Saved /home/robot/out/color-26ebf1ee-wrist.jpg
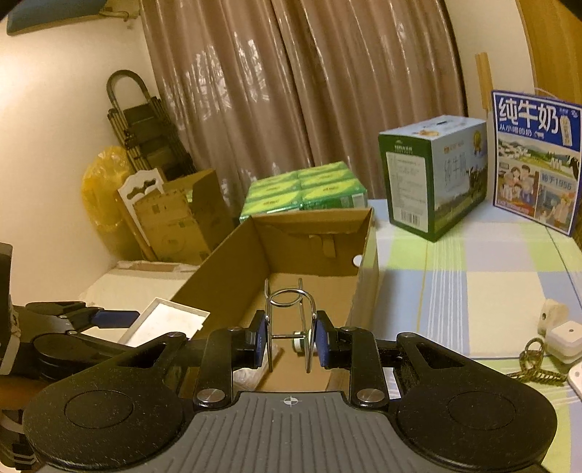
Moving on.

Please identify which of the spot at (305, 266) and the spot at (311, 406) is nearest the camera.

the spot at (311, 406)

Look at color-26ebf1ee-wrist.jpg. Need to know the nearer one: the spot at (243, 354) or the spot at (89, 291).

the spot at (243, 354)

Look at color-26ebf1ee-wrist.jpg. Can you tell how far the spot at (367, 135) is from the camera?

137 centimeters

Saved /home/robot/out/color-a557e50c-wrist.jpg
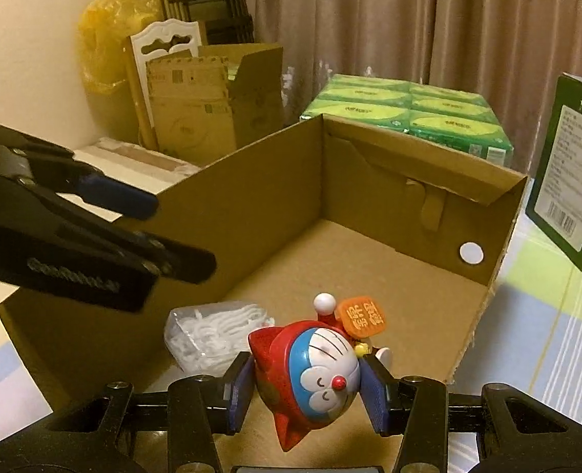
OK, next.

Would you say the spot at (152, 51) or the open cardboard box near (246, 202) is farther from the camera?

the spot at (152, 51)

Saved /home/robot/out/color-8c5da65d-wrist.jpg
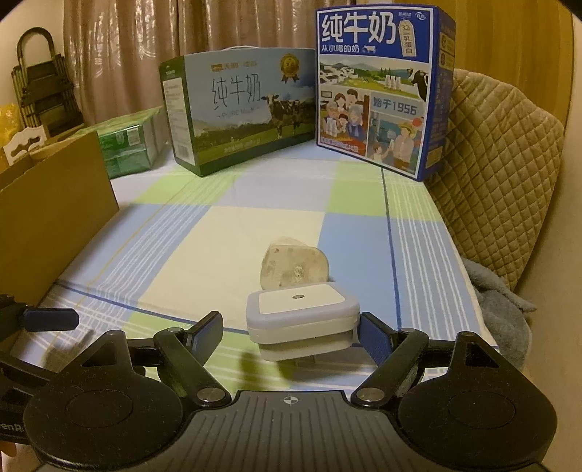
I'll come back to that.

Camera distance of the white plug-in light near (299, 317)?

12 centimeters

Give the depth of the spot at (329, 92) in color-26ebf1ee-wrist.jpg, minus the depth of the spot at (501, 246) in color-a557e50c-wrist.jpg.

92 centimeters

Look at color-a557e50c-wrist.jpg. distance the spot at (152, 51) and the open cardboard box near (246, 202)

120 centimeters

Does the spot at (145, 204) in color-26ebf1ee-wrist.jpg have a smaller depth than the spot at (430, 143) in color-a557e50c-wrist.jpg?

no

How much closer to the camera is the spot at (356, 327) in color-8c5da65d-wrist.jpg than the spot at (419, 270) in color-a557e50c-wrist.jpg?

24 centimeters

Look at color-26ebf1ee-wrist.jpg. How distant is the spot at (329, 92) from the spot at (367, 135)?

32 centimeters

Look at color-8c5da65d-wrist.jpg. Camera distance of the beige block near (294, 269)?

20 centimeters

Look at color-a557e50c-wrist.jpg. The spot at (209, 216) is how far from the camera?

30 centimeters

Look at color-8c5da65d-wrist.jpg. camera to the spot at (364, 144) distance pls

43 centimeters

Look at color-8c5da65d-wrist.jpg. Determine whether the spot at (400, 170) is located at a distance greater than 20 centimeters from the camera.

yes

